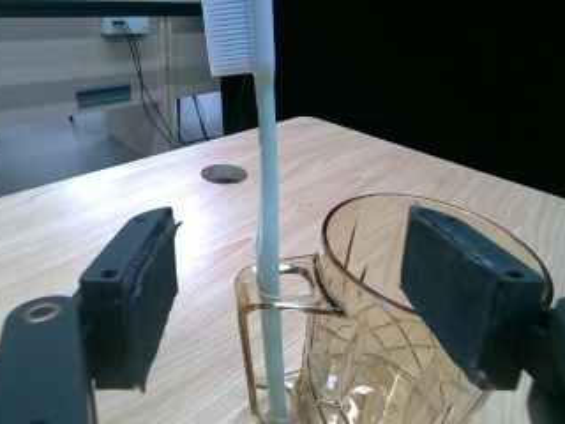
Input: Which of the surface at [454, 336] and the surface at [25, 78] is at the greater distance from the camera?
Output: surface at [25, 78]
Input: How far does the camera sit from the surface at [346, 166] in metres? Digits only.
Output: 0.453
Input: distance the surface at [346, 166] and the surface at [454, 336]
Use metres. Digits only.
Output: 0.380
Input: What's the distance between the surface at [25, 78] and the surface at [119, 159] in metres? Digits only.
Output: 0.614
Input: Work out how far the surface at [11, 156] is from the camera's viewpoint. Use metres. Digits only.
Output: 1.701
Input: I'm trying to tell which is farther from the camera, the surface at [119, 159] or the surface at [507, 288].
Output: surface at [119, 159]
